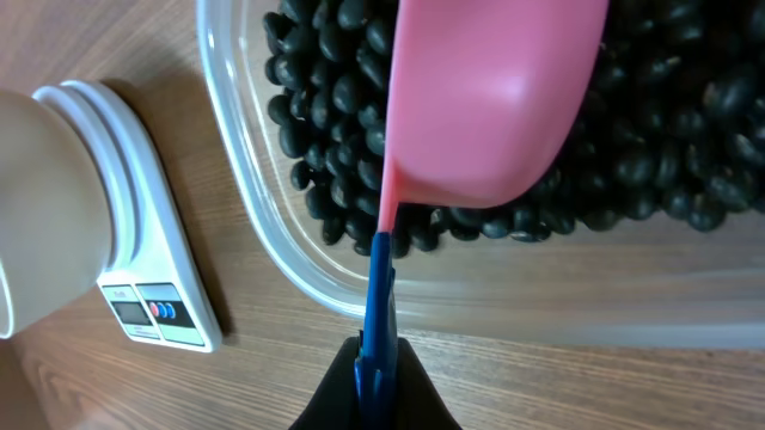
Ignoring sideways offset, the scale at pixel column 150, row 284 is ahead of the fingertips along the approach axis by 0.173 m.
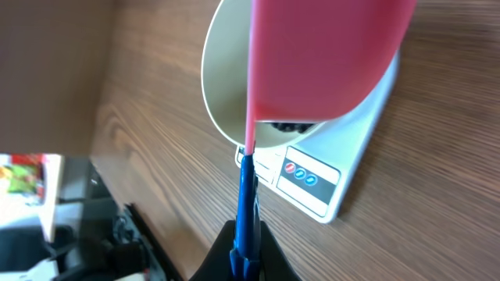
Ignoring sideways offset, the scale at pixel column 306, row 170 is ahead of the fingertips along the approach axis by 0.158 m.
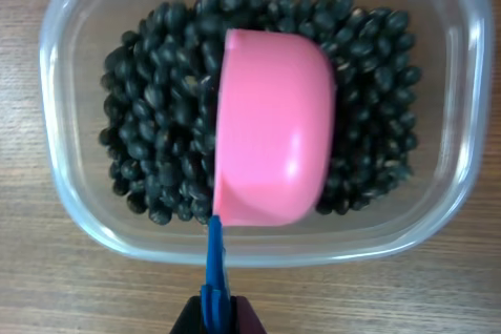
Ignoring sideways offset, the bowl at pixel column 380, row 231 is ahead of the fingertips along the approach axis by 0.042 m.
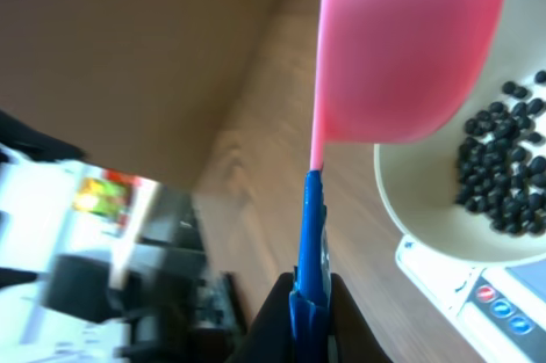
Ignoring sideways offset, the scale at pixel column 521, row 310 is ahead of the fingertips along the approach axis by 0.104 m.
